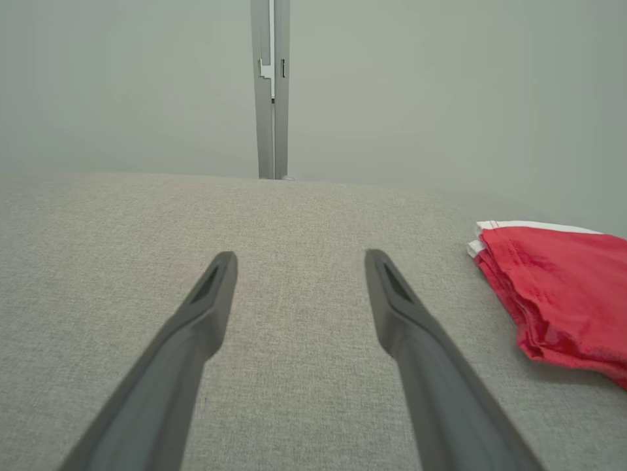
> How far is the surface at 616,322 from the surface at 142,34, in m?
0.848
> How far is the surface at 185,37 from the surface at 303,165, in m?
0.375
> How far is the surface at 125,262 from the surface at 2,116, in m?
0.826
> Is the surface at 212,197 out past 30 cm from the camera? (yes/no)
yes
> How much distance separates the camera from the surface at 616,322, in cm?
22.1
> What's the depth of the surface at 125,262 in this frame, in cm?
27.8
